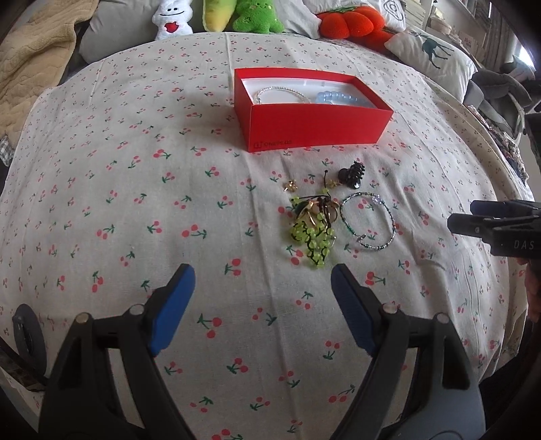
(1) Check whether the distance from the camera to the spot at pixel <181, 97> is below 50 cm.
Solution: Yes
(2) Of the spot at pixel <143, 233> and the spot at pixel <356, 357>, which sits deeper in the scene? Answer in a sentence.
Solution: The spot at pixel <143, 233> is the farther one.
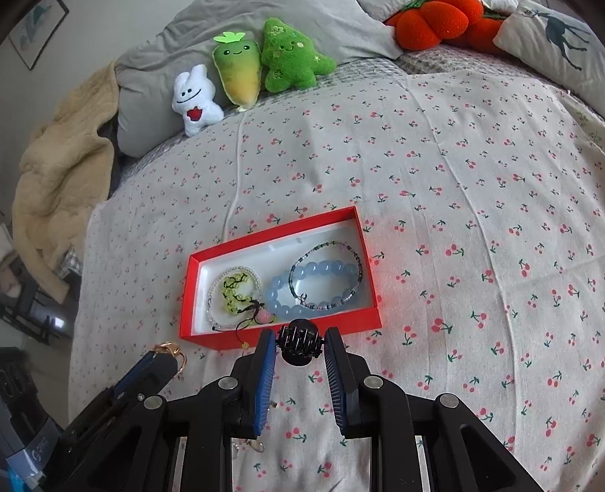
(3) Check whether the distance from the camera to the spot at pixel <311, 151> is below 60 cm.
Solution: Yes
(4) Of the spot at pixel <417, 72> and the spot at pixel <176, 368>, which sits deeper in the scene? Answer in a sentence.
Solution: The spot at pixel <417, 72> is the farther one.
